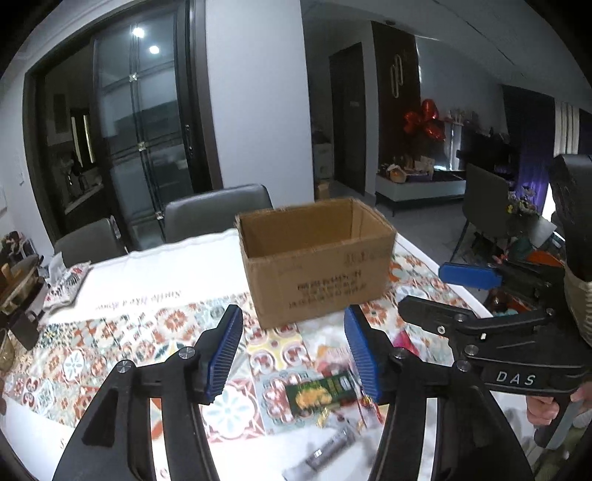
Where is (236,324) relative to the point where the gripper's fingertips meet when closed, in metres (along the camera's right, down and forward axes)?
(-0.028, 0.002, -0.023)

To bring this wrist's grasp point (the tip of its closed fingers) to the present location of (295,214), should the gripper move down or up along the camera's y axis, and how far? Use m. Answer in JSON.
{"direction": "up", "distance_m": 0.103}

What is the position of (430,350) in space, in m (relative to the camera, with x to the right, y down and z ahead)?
(0.223, 0.160, 0.296)

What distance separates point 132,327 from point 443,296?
0.65 metres

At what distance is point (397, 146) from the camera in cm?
226.5

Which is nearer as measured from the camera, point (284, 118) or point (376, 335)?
point (376, 335)

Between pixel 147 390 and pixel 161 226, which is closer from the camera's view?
pixel 147 390

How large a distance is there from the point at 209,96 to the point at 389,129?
6.529 feet

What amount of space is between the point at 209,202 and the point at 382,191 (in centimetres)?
218.4

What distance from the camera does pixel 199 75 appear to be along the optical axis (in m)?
0.93

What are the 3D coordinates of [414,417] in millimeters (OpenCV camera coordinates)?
(36, 49, 47)

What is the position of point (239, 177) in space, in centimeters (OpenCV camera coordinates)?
(-33.4, -46.1, 134.3)

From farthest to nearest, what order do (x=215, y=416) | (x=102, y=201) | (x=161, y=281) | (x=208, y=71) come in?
1. (x=102, y=201)
2. (x=208, y=71)
3. (x=161, y=281)
4. (x=215, y=416)

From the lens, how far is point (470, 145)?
2.41 metres

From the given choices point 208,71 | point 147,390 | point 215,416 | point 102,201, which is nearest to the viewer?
point 147,390

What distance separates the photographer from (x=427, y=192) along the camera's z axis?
7.379 ft

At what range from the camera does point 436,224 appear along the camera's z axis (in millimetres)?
2125

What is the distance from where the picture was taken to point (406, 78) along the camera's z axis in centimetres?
178.8

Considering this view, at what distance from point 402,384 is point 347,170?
3465 millimetres

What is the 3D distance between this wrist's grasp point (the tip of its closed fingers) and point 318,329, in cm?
25.7

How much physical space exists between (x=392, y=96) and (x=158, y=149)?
2333 mm

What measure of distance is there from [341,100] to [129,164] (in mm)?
2909

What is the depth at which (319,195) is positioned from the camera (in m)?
1.58

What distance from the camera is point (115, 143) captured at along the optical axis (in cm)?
102.9

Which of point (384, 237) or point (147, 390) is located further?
point (384, 237)

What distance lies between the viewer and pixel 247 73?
1.00 meters

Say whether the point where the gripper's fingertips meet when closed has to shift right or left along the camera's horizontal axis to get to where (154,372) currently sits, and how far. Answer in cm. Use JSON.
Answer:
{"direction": "left", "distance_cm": 5.4}
